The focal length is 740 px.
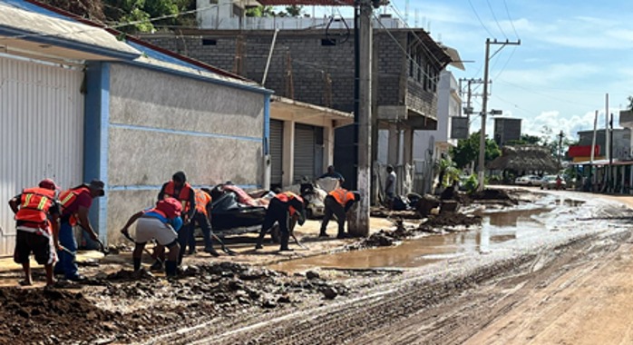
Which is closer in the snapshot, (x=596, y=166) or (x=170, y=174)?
(x=170, y=174)

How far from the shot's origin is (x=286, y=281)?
10.7 m

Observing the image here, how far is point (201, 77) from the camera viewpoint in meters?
16.1

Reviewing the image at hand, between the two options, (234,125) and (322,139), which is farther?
(322,139)

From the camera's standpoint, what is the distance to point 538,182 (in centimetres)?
7662

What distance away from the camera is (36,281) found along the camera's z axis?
9906 millimetres

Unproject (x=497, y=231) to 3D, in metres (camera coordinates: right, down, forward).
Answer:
(5.07, 1.66, 20.86)

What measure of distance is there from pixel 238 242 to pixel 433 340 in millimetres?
8887

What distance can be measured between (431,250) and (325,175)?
724 centimetres

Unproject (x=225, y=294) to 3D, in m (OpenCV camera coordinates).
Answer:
(-1.14, 1.53, 9.34)

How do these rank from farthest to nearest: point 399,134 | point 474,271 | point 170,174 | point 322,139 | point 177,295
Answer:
point 399,134 → point 322,139 → point 170,174 → point 474,271 → point 177,295

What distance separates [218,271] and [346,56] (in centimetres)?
1987

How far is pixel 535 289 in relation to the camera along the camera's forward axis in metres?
10.5

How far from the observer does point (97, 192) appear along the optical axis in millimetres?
10547

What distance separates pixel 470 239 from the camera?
1852cm

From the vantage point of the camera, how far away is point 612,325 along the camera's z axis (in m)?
8.20

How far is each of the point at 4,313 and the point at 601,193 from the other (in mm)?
57186

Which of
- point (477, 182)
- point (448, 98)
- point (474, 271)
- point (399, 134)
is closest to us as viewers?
point (474, 271)

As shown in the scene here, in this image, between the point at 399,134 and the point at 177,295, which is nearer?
the point at 177,295

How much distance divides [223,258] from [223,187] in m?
3.02

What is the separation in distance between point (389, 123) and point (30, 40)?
23229mm

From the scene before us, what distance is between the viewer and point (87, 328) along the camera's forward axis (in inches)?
287

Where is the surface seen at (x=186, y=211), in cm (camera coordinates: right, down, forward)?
(-214, 65, 1226)
